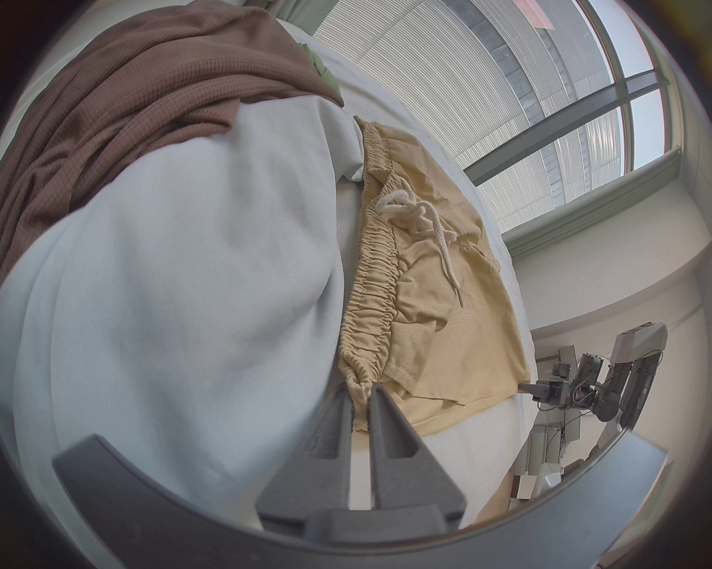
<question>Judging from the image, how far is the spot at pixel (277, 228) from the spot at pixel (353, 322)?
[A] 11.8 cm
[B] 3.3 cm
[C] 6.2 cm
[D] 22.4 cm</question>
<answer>[C] 6.2 cm</answer>
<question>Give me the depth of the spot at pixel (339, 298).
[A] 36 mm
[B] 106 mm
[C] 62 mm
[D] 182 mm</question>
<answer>[B] 106 mm</answer>
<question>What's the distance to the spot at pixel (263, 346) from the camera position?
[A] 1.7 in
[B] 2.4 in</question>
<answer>[B] 2.4 in</answer>
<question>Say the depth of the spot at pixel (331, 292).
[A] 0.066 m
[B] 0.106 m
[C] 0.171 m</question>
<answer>[B] 0.106 m</answer>
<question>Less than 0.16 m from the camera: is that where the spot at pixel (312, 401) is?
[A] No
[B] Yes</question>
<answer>[B] Yes</answer>
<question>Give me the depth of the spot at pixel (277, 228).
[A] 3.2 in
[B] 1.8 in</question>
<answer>[A] 3.2 in</answer>
